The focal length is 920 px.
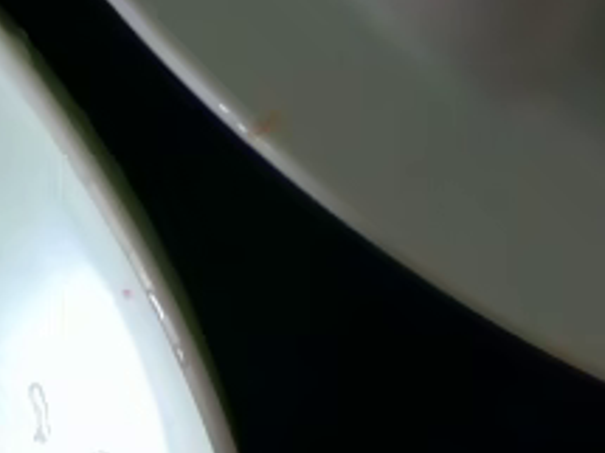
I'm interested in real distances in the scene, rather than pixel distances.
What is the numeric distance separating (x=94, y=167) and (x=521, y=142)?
0.04 m

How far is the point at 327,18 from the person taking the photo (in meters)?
0.08

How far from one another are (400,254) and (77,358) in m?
0.04

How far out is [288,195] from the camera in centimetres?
8.8

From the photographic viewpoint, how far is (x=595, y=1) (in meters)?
0.08

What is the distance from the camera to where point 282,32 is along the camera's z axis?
7.8cm

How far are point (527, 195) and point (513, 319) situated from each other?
0.42 inches

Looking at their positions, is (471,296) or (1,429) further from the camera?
(1,429)

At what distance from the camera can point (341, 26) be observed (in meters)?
0.08

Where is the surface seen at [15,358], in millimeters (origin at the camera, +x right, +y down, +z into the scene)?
(-31, 14, 96)

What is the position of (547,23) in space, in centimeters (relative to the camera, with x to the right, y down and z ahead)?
(2.0, -1.6, 7.8)

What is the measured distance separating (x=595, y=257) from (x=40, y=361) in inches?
2.22

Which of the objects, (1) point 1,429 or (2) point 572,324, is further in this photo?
(1) point 1,429

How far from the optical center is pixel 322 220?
0.289 ft

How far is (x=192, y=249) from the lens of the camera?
0.09 metres

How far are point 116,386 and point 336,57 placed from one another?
0.134ft

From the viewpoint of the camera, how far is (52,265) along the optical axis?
92mm

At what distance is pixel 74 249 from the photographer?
3.55 inches

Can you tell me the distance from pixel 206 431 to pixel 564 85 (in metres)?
0.05

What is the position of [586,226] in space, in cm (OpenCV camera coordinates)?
(2.4, 0.0, 7.9)
